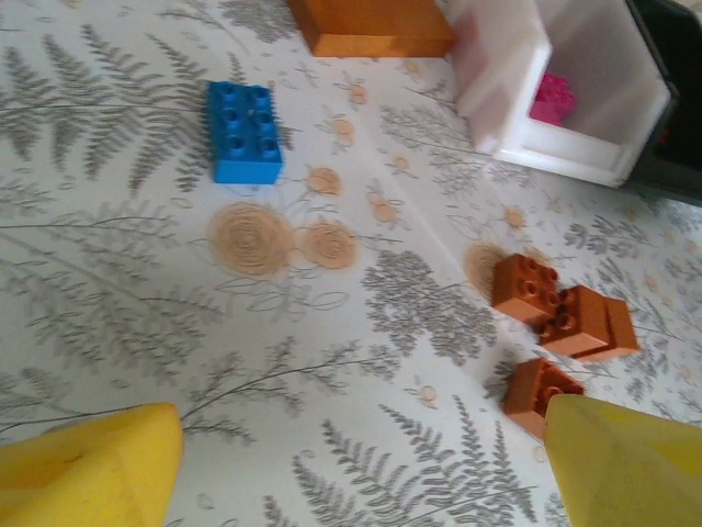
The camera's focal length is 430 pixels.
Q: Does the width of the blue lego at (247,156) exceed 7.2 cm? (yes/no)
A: No.
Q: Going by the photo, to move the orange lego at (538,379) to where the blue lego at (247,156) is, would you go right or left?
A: Left.
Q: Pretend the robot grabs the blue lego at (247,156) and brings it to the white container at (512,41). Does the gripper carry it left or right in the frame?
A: Right.
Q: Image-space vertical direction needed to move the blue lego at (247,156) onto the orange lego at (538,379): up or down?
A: Down.
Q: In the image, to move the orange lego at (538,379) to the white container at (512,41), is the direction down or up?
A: Up.
